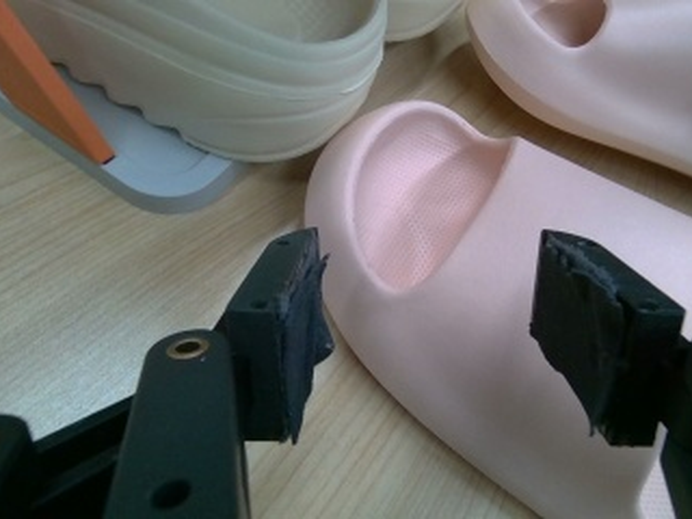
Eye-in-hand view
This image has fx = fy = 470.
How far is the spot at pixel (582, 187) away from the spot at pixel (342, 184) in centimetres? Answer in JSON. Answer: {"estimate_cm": 8.1}
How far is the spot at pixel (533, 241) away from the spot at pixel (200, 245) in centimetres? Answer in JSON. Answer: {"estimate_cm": 11.8}
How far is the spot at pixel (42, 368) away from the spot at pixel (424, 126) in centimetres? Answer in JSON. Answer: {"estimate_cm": 15.5}
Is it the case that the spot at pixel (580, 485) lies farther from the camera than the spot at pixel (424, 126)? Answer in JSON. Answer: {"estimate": false}
